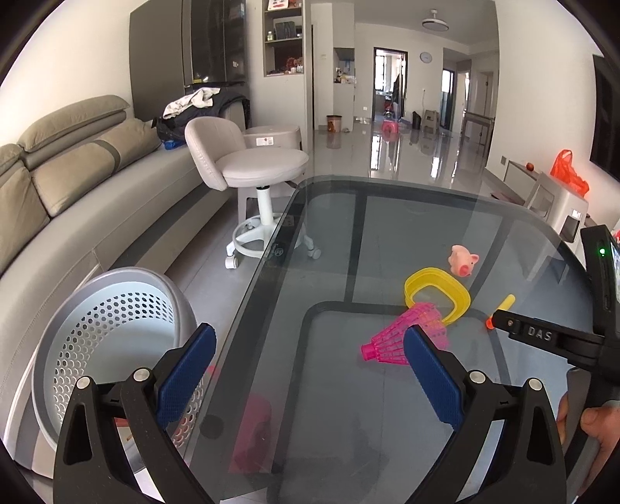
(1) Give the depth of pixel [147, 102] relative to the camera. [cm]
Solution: 111.0
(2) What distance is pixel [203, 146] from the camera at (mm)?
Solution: 553
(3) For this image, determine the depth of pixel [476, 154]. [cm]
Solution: 319.8
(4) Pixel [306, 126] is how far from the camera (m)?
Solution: 2.002
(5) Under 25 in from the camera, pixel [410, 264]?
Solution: Yes
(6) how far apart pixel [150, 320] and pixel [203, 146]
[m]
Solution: 0.483
